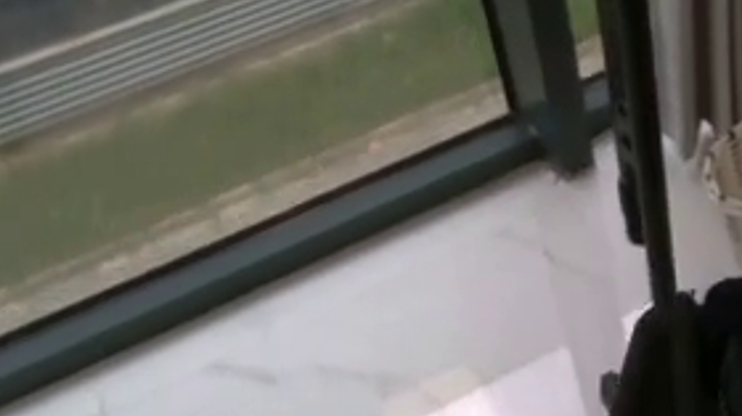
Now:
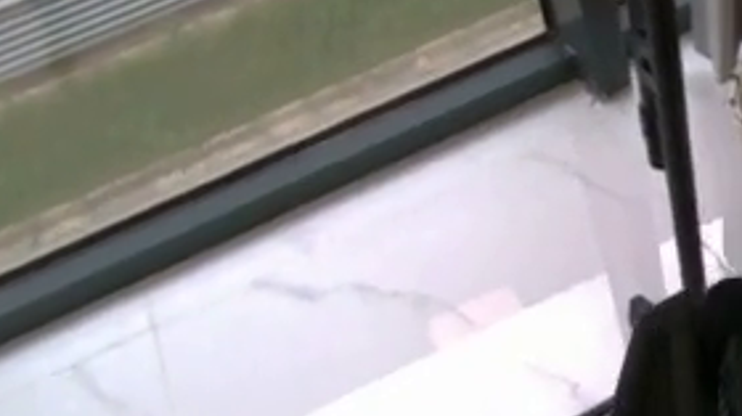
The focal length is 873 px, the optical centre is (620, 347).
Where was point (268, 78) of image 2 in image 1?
[225, 159]
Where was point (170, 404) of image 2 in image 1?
out of view
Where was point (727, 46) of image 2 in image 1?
[689, 129]
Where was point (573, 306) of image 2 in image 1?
[539, 382]
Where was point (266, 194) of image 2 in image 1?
[221, 276]
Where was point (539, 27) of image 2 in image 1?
[501, 109]
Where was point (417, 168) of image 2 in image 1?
[376, 247]
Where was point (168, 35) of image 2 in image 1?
[122, 118]
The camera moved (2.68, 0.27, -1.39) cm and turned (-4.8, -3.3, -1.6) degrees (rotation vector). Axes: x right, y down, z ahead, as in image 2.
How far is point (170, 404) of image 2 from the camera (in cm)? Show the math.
Same point in image 1: out of view, so can't triangulate
Depth by eye ≈ 132.0 cm
